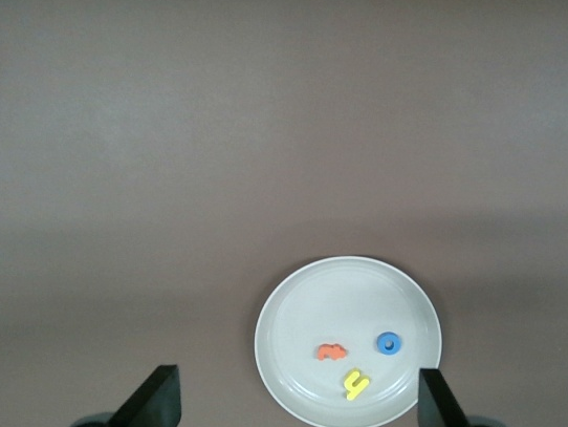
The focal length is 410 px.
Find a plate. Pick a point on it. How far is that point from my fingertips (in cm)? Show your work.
Where the fingertips would meet: pixel (302, 377), depth ≈ 16.4 cm
Plate: pixel (330, 366), depth ≈ 45.4 cm
Ahead = object depth - fingertip depth = 45.4 - 16.4 = 29.0 cm
Right of the fingertips ≈ 1.2 cm
Down from the fingertips ≈ 9.4 cm
Total distance = √(ahead² + right² + down²) = √(29.0² + 1.2² + 9.4²) = 30.5 cm
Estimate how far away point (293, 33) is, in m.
0.40
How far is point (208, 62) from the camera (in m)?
0.41
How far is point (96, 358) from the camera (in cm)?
46.1
